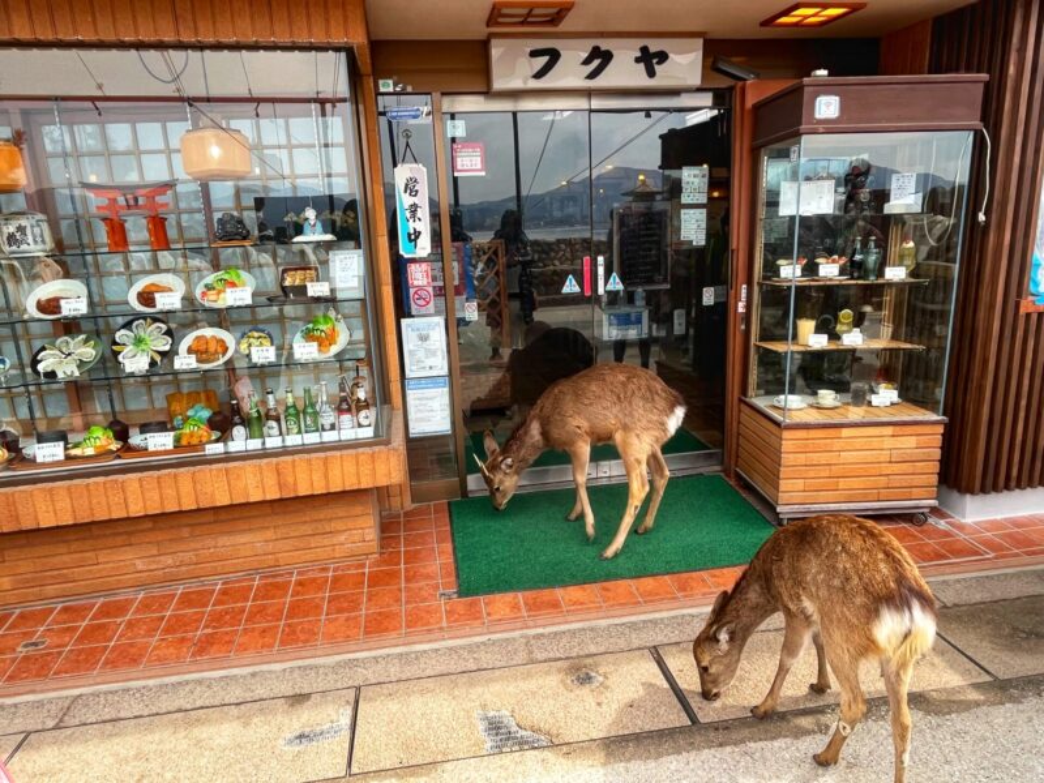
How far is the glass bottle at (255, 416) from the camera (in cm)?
492.6
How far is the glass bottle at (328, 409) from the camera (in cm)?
501.2
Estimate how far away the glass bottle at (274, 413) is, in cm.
500.0
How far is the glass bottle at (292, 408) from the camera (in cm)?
496.7
